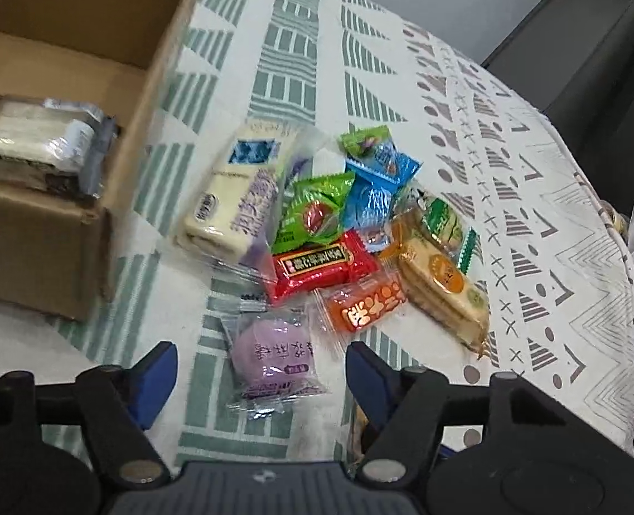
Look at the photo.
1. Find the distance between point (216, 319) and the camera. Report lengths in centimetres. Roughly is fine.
20 centimetres
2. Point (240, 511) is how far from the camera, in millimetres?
51 millimetres
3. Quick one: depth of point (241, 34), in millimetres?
331 millimetres
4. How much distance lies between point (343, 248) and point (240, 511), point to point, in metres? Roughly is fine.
0.19 metres
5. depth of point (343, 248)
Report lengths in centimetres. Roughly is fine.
24 centimetres
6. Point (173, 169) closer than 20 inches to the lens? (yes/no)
yes
